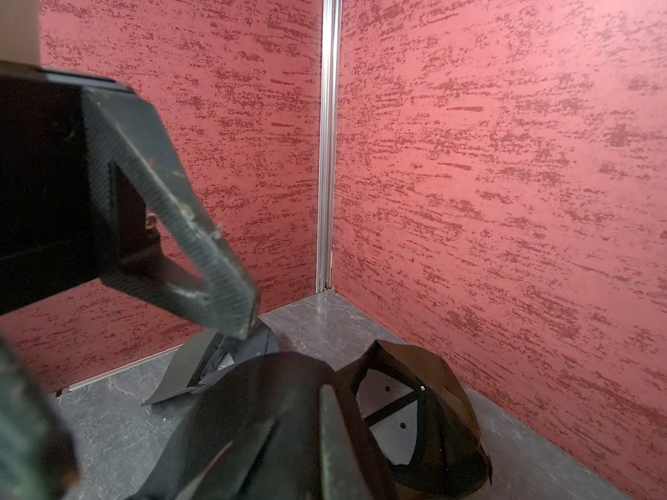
Depth to the point at (574, 158), please. I need it in cm. A rough figure will do.

39 cm

How far would I have to move to get from the point at (574, 158) to the point at (477, 127) in a straight line in cm? A rough figure will do.

14 cm

Distance of the point at (340, 334) from the lens in cm? A rough figure will do.

68 cm

Which object lies further away from the lens, the point at (294, 276) or the point at (514, 194)?

the point at (294, 276)

i need the depth for the point at (644, 127)
I need it in cm. A rough figure will do.

34 cm

In this picture, how far from the camera is the point at (391, 184) in cm? A rough figure will do.

64 cm

What distance separates the point at (477, 127) from the camera in cm? A rough figure will do.

47 cm

